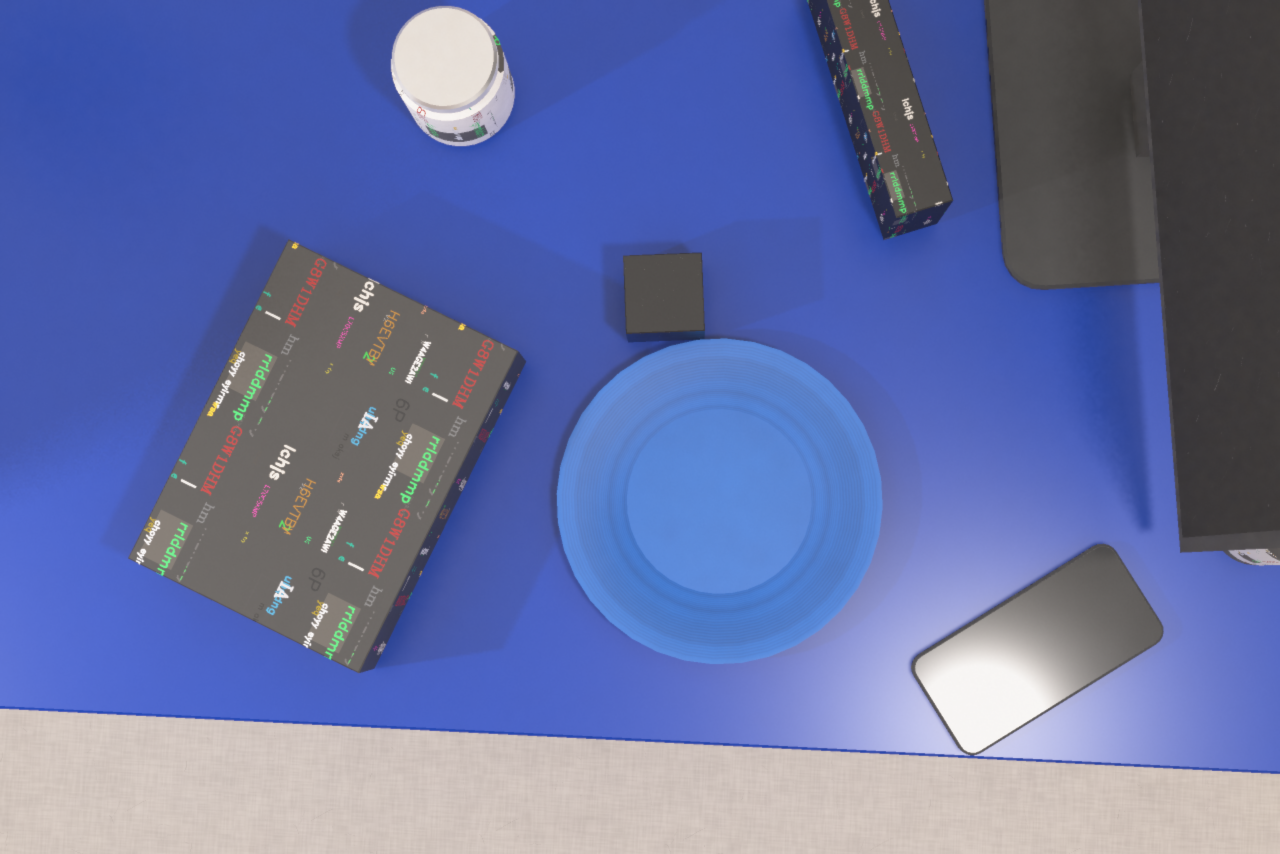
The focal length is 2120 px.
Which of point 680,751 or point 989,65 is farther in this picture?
point 680,751

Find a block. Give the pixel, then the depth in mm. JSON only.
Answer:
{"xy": [664, 297], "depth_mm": 1346}

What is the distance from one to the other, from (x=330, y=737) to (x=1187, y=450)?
1.297 meters

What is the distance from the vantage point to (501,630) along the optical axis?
1.384 meters

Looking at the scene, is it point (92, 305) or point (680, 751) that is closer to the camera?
point (92, 305)

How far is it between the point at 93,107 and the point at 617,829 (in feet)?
3.784

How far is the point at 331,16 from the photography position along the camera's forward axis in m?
1.415

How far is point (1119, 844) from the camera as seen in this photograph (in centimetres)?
228.9

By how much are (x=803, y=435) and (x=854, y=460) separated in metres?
0.037

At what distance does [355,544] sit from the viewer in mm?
1322

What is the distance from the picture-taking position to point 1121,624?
4.484 ft

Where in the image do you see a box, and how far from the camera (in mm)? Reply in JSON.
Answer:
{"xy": [328, 458], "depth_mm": 1327}

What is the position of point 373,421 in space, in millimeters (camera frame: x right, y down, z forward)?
(-167, -3, 1328)

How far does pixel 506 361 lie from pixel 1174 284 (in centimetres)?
41.0

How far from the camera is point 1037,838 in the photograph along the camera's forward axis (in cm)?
229.2

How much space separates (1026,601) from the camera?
53.90 inches

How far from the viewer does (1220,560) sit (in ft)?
4.515

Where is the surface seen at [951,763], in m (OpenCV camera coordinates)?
(0.339, 0.366, 2.300)
